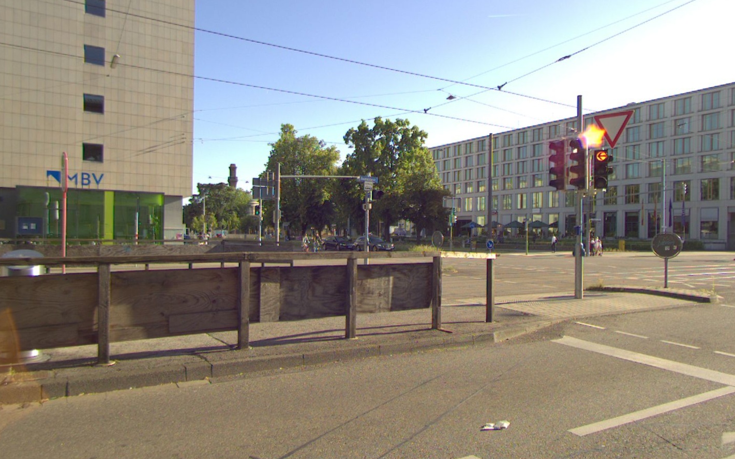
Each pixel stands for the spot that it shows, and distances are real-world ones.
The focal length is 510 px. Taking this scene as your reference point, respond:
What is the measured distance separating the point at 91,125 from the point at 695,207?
80.7m

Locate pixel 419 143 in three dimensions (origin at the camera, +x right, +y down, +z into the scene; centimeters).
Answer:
(678, -1097, 6811)

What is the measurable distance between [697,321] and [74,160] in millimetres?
36893

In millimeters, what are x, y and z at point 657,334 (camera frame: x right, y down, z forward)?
(4233, 1479, 7622)

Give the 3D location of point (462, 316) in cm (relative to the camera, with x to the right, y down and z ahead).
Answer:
(153, 136, 835)

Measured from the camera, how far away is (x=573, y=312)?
30.2 feet

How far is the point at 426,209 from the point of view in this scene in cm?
6085

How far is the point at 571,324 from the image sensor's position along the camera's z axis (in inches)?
323

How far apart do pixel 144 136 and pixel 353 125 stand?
3407cm

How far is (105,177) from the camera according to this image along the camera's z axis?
35462mm

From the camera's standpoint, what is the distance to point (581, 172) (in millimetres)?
11042

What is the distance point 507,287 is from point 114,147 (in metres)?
31.8

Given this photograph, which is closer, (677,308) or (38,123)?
(677,308)

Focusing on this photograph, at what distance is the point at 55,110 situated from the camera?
3380cm

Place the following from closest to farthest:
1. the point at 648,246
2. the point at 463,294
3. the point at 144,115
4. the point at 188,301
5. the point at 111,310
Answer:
1. the point at 111,310
2. the point at 188,301
3. the point at 463,294
4. the point at 648,246
5. the point at 144,115

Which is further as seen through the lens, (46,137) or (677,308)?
(46,137)

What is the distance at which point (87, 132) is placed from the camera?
114 feet

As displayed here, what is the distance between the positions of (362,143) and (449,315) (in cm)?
5992

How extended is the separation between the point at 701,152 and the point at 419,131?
4336 cm

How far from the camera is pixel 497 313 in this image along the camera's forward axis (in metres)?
8.65

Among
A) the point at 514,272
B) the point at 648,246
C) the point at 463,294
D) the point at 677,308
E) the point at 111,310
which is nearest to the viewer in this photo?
the point at 111,310

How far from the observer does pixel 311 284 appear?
6.21 metres

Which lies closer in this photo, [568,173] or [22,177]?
[568,173]
